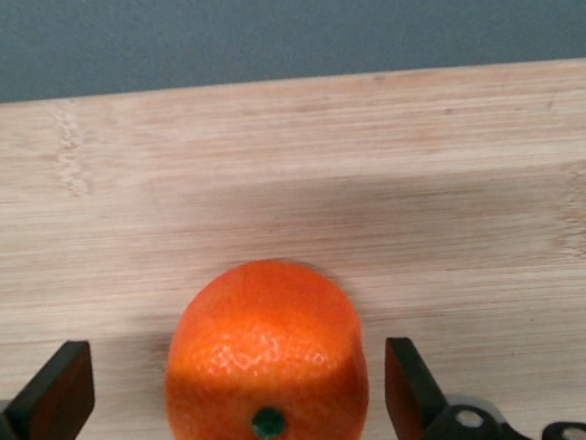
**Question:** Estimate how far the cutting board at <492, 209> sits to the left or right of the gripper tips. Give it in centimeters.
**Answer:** right by 8.9

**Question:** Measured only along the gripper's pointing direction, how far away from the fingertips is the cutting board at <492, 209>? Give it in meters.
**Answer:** 0.021

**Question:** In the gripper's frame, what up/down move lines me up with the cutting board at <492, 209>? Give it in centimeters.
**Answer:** up by 5.1

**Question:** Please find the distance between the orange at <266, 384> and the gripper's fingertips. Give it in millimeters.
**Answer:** 30

